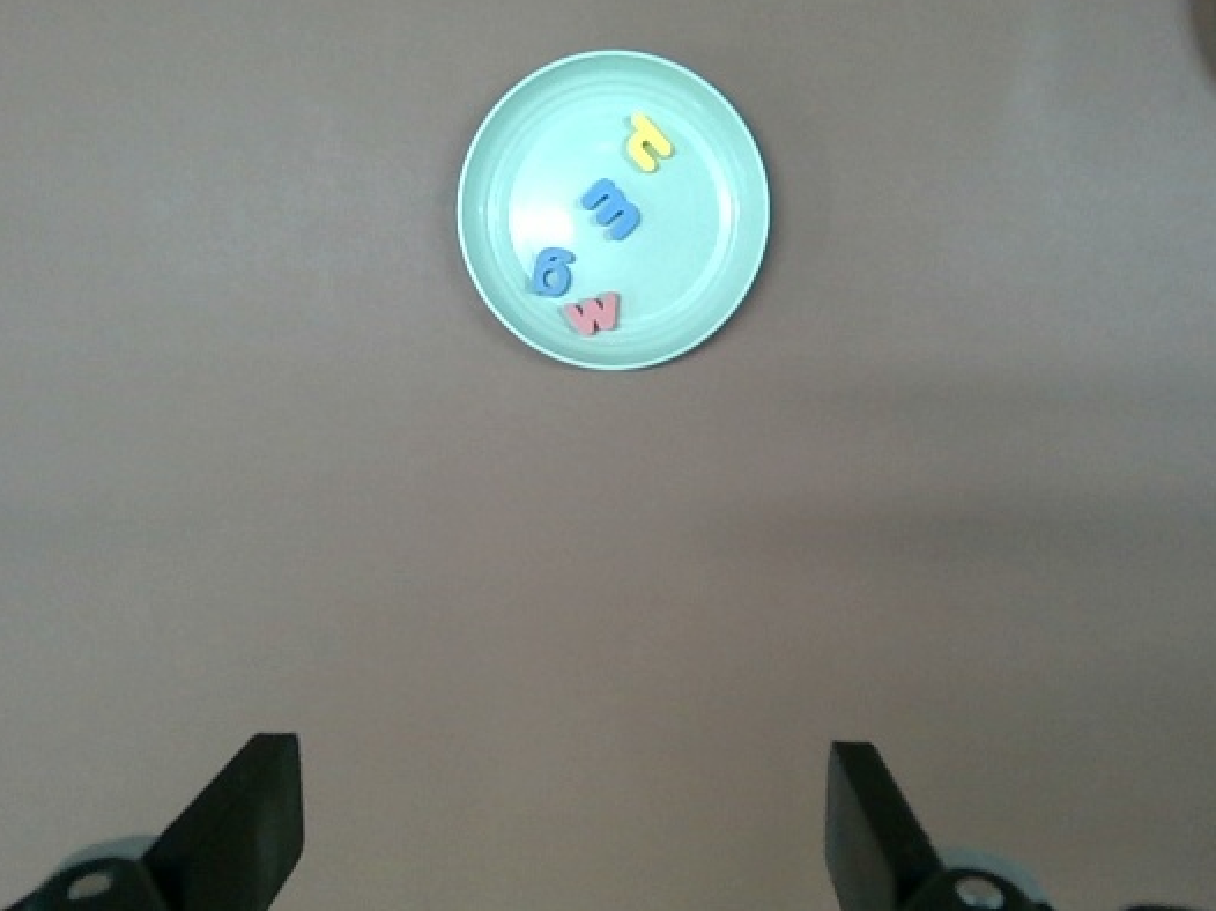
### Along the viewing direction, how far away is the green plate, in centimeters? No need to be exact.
59 centimetres

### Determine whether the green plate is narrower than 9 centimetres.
no

